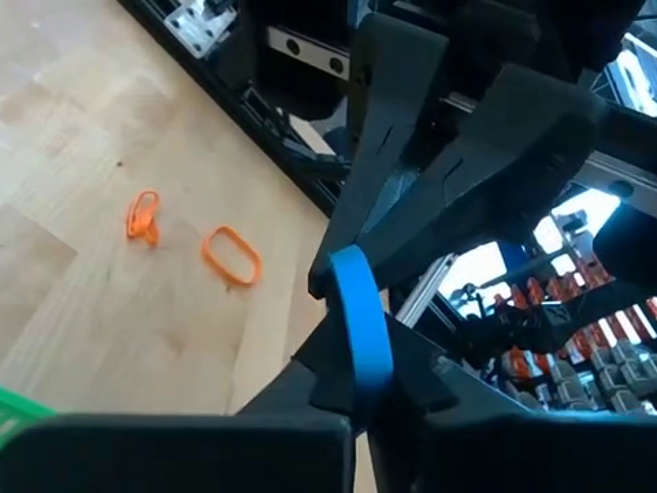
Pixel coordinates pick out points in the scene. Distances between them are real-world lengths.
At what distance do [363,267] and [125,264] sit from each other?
0.845ft

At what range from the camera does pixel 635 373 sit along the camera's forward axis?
2.95 metres

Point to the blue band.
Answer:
(372, 388)

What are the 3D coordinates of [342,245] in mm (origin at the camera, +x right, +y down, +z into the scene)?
(3, 0, 109)

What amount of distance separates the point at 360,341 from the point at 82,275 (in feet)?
0.82

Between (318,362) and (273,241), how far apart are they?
39.3 centimetres

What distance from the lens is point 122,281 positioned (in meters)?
0.29

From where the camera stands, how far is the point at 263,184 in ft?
1.64

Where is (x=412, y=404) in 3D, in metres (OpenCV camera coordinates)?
(0.012, 0.022, 0.062)

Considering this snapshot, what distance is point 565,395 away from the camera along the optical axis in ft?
10.10

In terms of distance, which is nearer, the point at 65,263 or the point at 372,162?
the point at 372,162

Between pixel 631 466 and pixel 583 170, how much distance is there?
116 millimetres

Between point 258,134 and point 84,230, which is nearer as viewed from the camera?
point 84,230

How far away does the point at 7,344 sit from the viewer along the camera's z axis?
0.712 feet

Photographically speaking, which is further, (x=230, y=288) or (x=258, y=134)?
(x=258, y=134)

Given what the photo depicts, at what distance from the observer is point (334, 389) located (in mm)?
64

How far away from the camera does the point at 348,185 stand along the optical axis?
4.61 inches

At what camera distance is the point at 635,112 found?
0.409 ft
